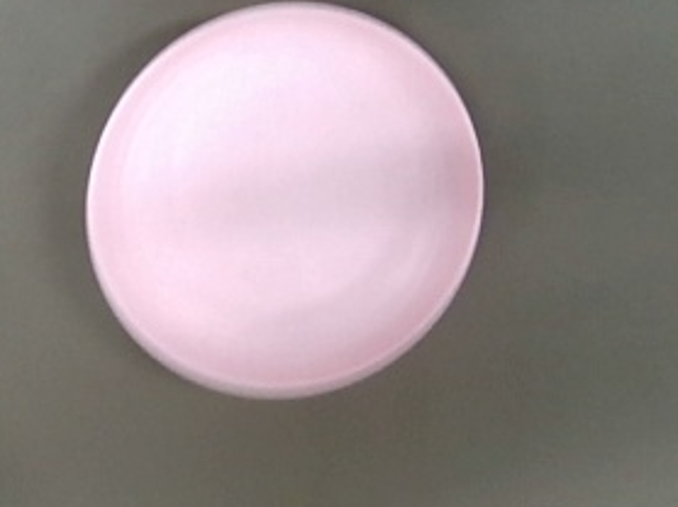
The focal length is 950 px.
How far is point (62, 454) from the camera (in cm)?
50.9
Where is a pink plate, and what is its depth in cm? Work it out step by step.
Position in the image: (286, 181)
Opposite edges: (285, 3), (285, 396)
Apparent span = 396 − 3 = 393 px
Actual span ≈ 20.2 cm
Distance from the camera = focal length × actual span / apparent span = 950 × 20.2 / 393 = 48.8 cm
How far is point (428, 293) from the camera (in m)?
0.504
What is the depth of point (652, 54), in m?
0.510
